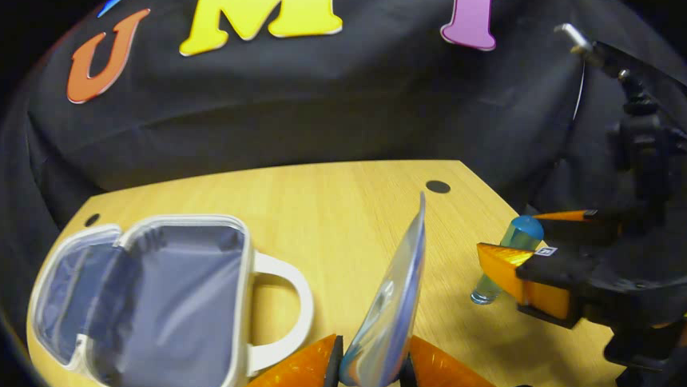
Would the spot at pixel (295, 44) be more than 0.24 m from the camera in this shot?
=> Yes.
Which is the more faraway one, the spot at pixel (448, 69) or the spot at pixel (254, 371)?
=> Looks like the spot at pixel (448, 69).
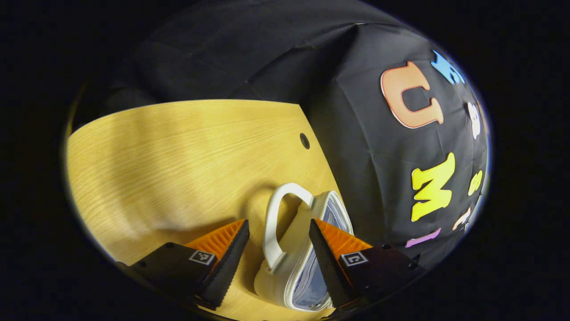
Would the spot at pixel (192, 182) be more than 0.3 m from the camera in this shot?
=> No.
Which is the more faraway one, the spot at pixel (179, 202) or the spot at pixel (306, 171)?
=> Looks like the spot at pixel (306, 171).
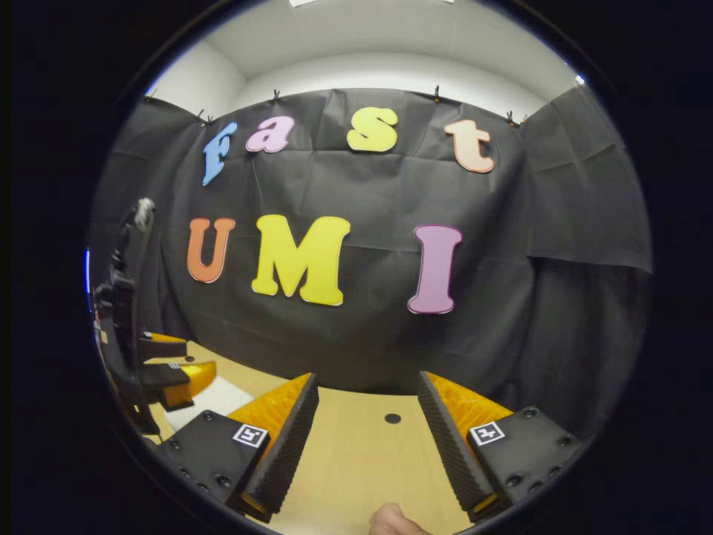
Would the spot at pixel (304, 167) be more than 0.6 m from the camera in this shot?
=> Yes.
